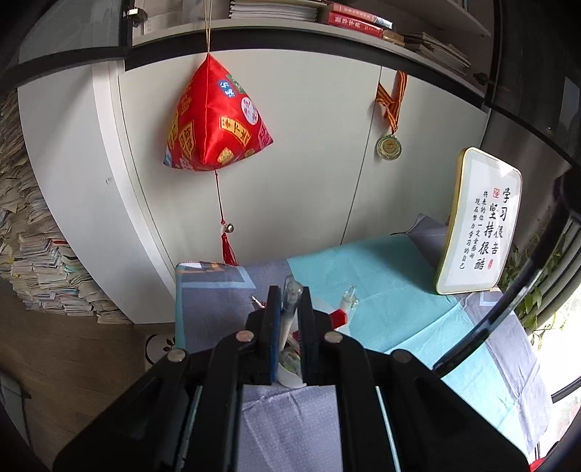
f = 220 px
depth to the spot at pixel (431, 155):
54.1 cm
farther from camera (the spot at pixel (169, 361) vs the spot at pixel (352, 247)):
the spot at pixel (352, 247)
z offset the spot at pixel (373, 262) from the spot at pixel (238, 96):
7.8 cm
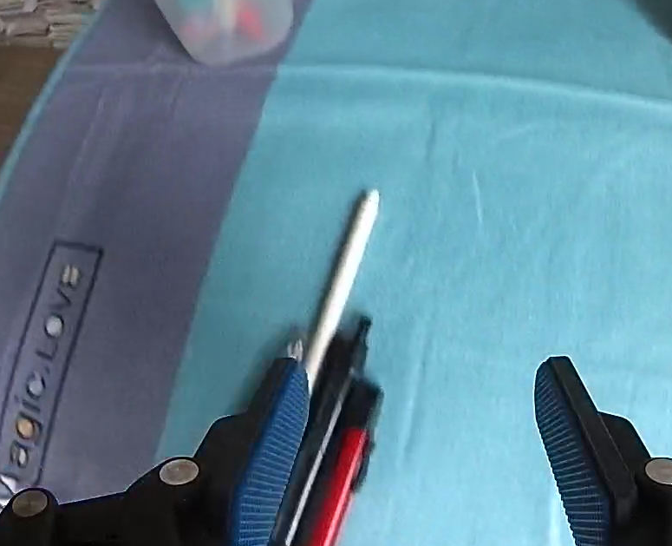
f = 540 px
depth to the spot at pixel (409, 18):
25.8 cm
farther from camera (the spot at pixel (382, 176) vs the spot at pixel (127, 143)):
the spot at pixel (127, 143)
z offset the spot at pixel (444, 15) from the spot at pixel (576, 286):
5.9 cm
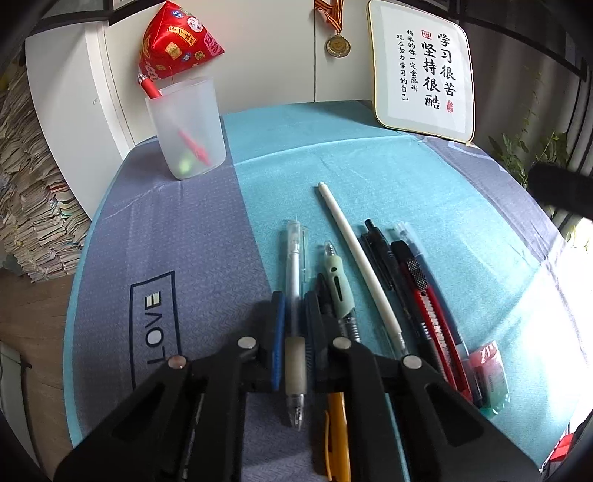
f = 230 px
depth to the spot at pixel (234, 167):
21.9 cm
farther from camera (the spot at pixel (324, 81) vs the spot at pixel (448, 115)):
the spot at pixel (324, 81)
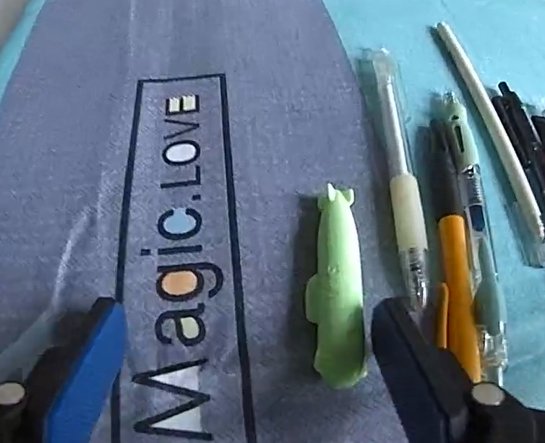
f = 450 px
depth to the spot at pixel (133, 62):
19.0 cm
farther from camera (the spot at pixel (198, 398) vs the spot at pixel (263, 241)):
the spot at pixel (263, 241)
